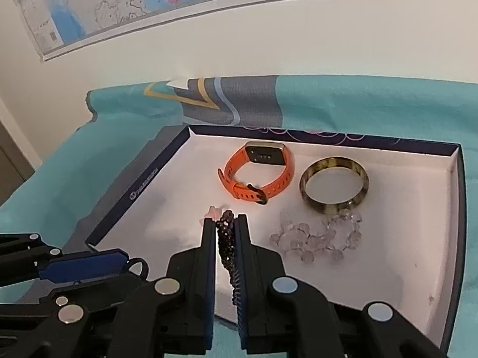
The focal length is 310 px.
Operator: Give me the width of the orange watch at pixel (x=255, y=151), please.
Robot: 6.8 centimeters
